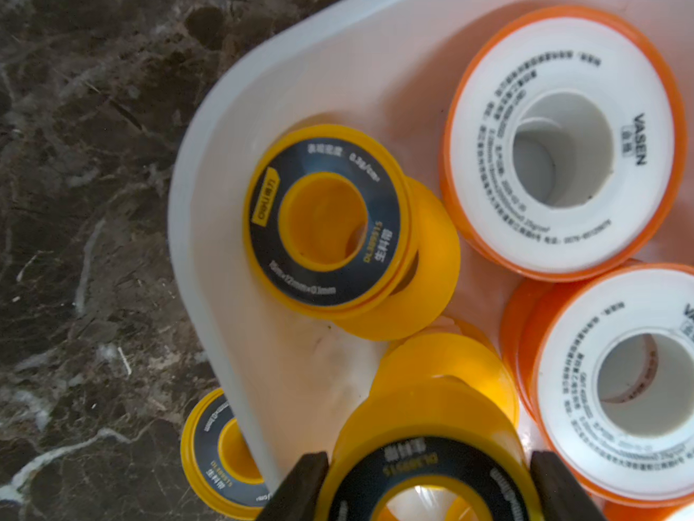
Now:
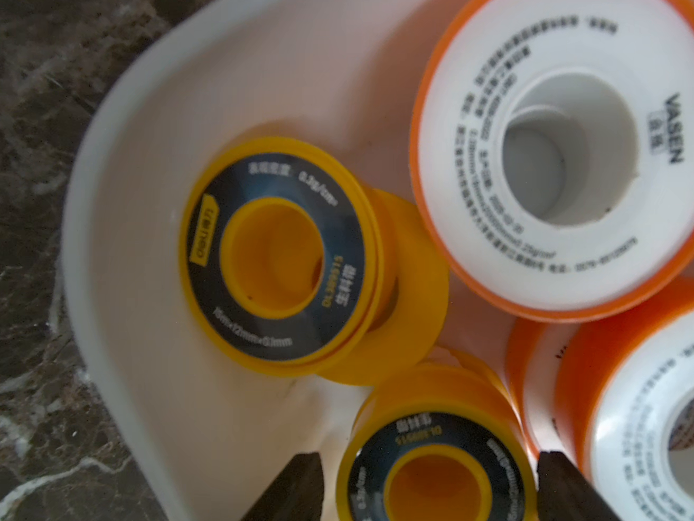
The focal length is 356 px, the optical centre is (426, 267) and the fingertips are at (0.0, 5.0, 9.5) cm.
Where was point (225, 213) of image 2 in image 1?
[285, 183]
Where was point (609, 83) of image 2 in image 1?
[594, 102]
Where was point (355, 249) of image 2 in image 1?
[393, 217]
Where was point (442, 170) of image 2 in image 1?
[466, 158]
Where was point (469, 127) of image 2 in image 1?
[489, 127]
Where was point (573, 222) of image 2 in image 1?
[564, 205]
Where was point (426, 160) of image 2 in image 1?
[455, 150]
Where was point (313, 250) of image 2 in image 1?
[353, 219]
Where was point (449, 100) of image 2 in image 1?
[475, 105]
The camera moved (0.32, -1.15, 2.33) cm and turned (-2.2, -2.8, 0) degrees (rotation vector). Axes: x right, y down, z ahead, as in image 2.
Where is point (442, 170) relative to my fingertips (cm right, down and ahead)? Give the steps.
Same point in image 1: (466, 158)
Lens distortion: small, but non-square pixels can throw off triangulation
Depth ≈ 7.8 cm
Right of the camera = (x - centre x) * depth / focal length = (442 - 426) * 7.8 / 356 = 0.4 cm
Down from the camera = (y - centre y) * depth / focal length = (170 - 267) * 7.8 / 356 = -2.1 cm
Offset = (right, down, depth) - fingertips = (0.4, -2.1, 7.8) - (0.0, 5.0, 9.5) = (0.4, -7.1, -1.7) cm
Between the fingers? no
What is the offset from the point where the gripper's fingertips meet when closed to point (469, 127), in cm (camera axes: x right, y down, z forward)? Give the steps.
Same point in image 1: (489, 127)
Lens distortion: small, but non-square pixels can throw off triangulation
Depth ≈ 7.7 cm
Right of the camera ≈ 0.9 cm
Down from the camera ≈ -2.8 cm
Offset = (right, down, depth) - fingertips = (0.9, -2.8, 7.7) - (0.0, 5.0, 9.5) = (0.9, -7.8, -1.8) cm
Between the fingers? no
